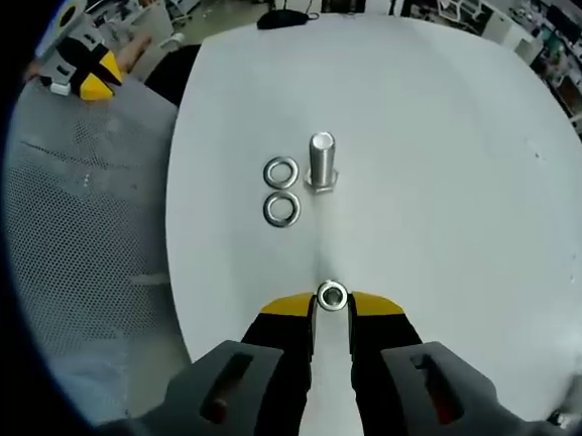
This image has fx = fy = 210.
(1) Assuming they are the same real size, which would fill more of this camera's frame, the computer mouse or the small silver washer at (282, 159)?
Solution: the small silver washer
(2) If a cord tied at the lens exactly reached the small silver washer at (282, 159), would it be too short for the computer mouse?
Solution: yes
